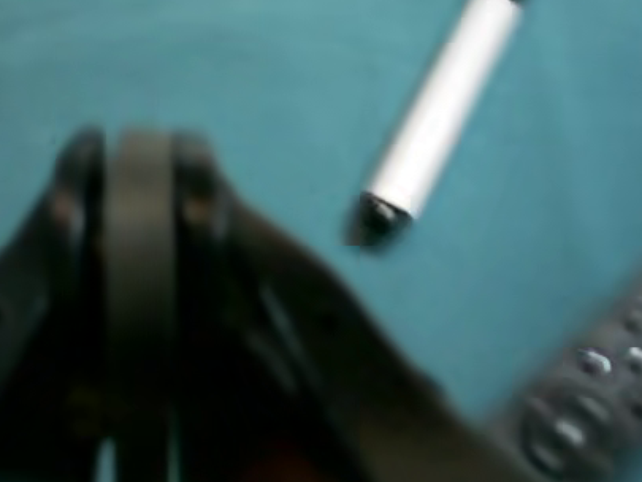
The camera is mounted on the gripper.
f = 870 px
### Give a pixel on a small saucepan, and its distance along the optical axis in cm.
I'd need a view that shows the small saucepan, and this one doesn't.

### Give a pixel on a white marker, and its distance along the optical axis in cm.
(450,80), 32.9 centimetres

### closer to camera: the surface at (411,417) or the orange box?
I'd need a view that shows the orange box, and this one doesn't.

